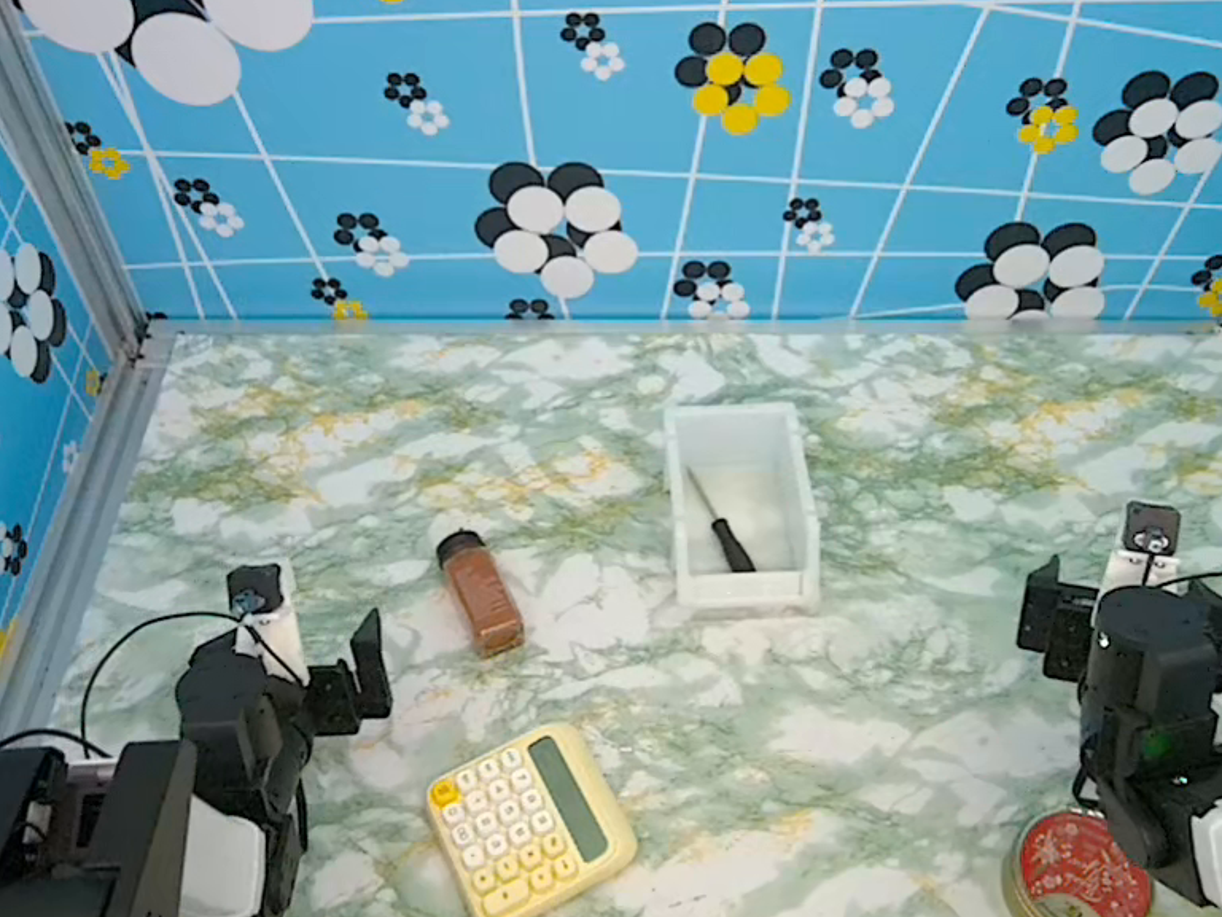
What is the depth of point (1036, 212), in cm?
115.7
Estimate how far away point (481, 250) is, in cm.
119.1
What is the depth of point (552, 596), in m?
1.027
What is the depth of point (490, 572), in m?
0.997
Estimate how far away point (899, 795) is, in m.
0.911
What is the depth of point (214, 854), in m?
0.630
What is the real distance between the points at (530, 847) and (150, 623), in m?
0.316
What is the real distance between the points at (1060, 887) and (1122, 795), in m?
0.190
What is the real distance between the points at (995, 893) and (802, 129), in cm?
67.4
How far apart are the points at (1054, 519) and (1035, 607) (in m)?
0.261
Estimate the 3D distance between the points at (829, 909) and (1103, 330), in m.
0.705
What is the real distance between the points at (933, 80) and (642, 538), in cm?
48.9
